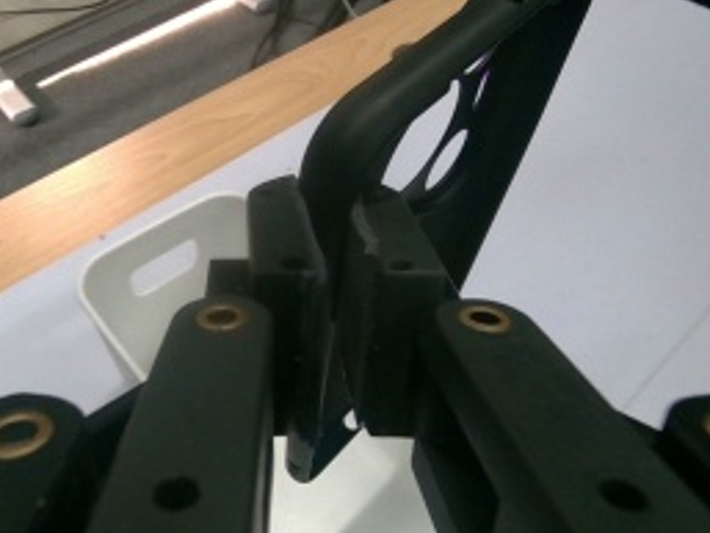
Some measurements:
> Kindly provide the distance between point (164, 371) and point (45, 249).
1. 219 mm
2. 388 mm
2. 388 mm
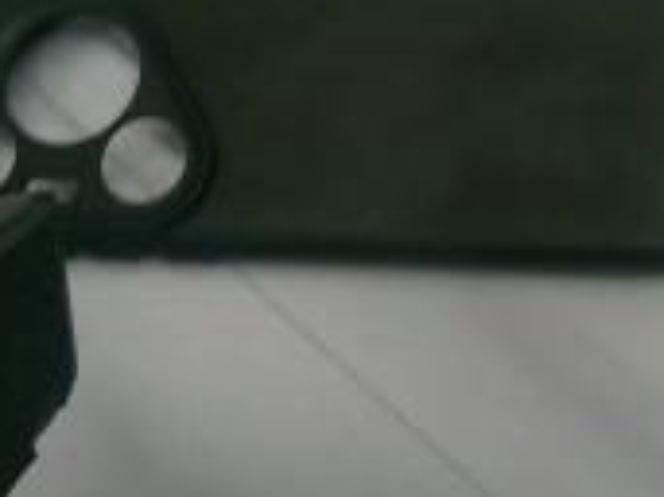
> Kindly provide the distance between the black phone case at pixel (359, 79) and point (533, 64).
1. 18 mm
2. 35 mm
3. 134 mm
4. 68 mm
2. 35 mm
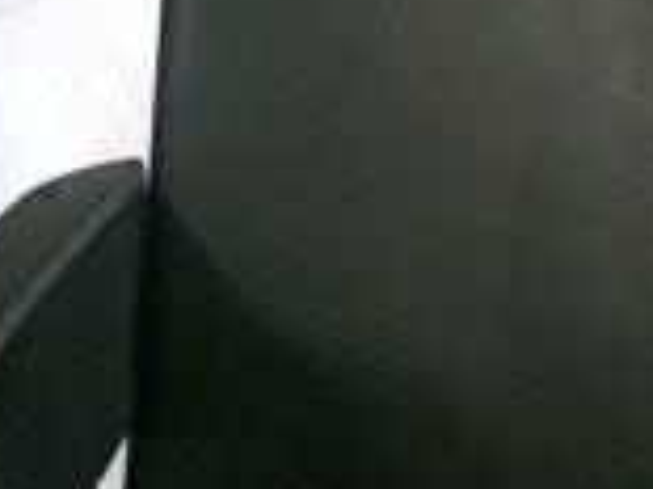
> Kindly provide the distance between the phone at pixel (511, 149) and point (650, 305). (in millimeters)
18 mm
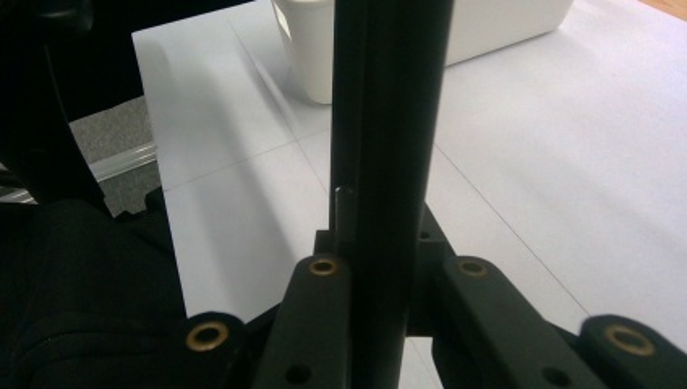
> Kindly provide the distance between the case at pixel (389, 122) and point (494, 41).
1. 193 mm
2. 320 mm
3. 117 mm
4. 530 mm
2. 320 mm
